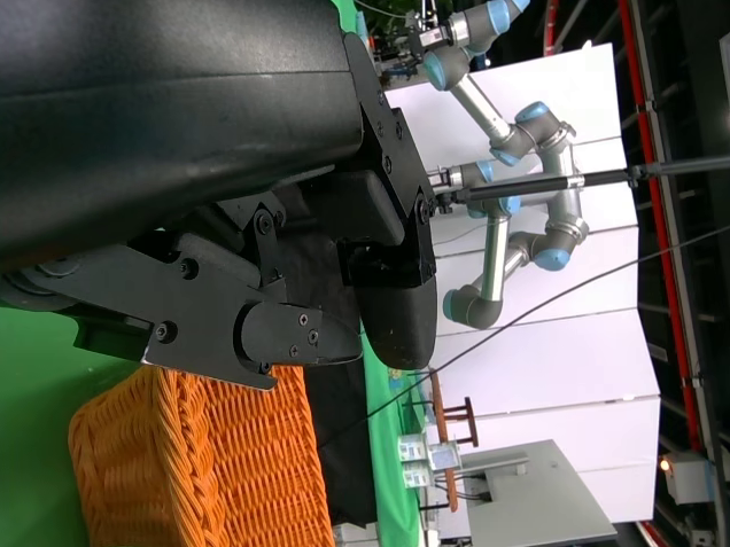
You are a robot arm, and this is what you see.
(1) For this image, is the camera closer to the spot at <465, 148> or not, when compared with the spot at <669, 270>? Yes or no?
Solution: Yes.
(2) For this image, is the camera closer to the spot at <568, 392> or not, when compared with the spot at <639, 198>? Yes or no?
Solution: Yes.
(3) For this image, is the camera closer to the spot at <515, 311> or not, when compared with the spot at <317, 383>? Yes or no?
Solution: No.
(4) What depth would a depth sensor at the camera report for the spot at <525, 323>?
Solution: About 209 centimetres from the camera.
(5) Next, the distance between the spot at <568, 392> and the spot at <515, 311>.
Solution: Best guess: 43 centimetres.
